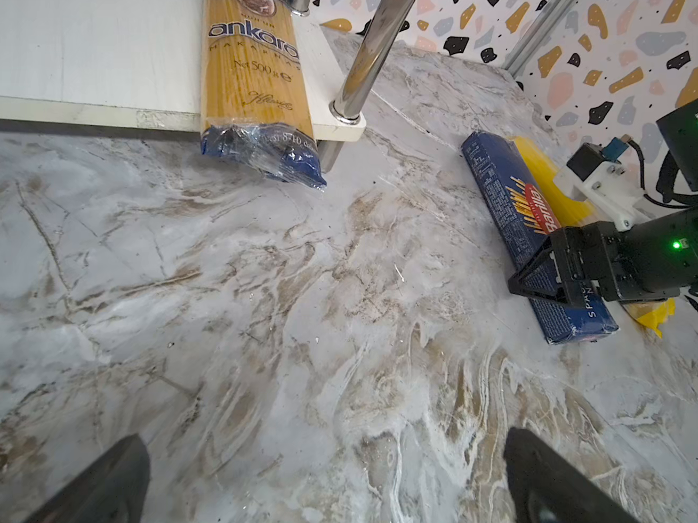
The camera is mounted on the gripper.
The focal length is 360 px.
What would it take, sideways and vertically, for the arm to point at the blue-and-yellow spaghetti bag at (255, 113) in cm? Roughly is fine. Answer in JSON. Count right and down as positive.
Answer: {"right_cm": -5, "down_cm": -6}
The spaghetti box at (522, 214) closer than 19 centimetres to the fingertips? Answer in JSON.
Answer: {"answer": false}
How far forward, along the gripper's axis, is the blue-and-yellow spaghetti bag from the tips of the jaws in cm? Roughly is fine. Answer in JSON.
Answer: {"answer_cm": 19}
